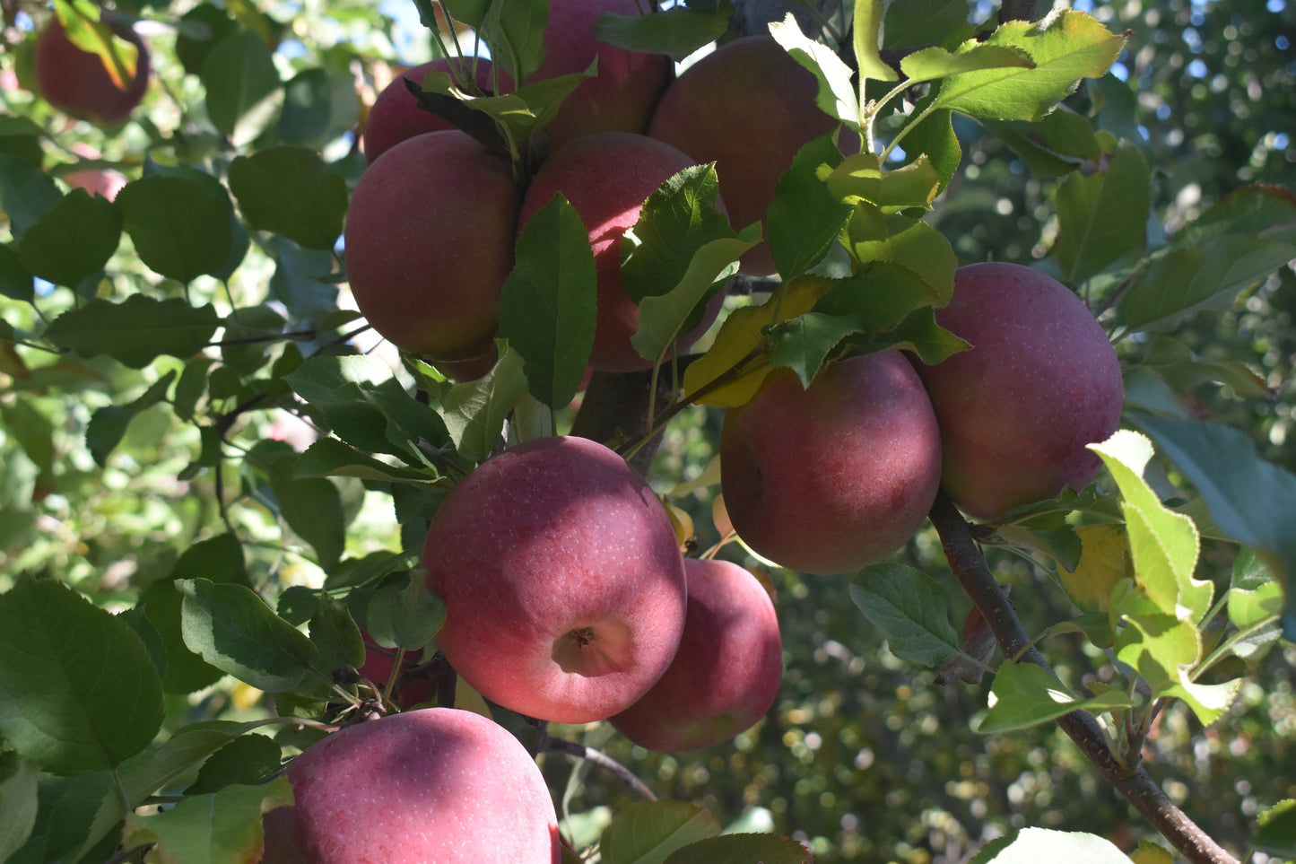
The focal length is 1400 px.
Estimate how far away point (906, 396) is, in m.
0.455
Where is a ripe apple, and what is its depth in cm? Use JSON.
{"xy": [558, 581], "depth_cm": 40.3}
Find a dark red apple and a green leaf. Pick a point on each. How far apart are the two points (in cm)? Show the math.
Dark red apple: at (832, 465), depth ≈ 45.2 cm
Green leaf: at (551, 302), depth ≈ 43.4 cm
Offset in the image plane ≈ 10.3 cm
Depth offset = 45.2 - 43.4 = 1.8 cm
Straight-line distance = sqrt(offset in the image plane^2 + depth offset^2) = sqrt(10.3^2 + 1.8^2) = 10.5 cm
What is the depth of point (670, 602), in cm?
42.5
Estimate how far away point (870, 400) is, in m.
0.450
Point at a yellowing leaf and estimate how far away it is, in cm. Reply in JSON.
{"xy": [748, 345], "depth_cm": 45.3}
